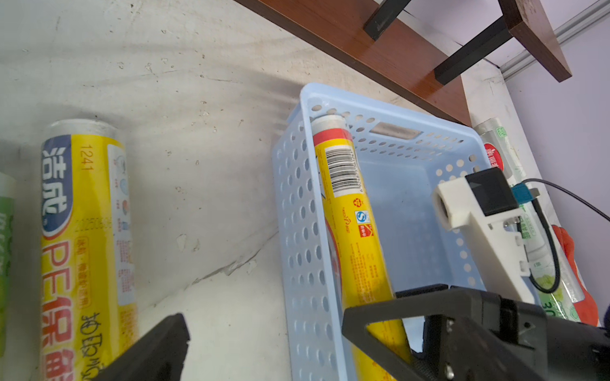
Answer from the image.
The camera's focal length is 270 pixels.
lens-to-point at (315, 354) distance (cm) = 18.5
lens-to-point at (251, 313) distance (cm) = 21.7
lens-to-point at (198, 377) distance (cm) = 19.0
lens-to-point at (171, 341) distance (cm) = 8.8
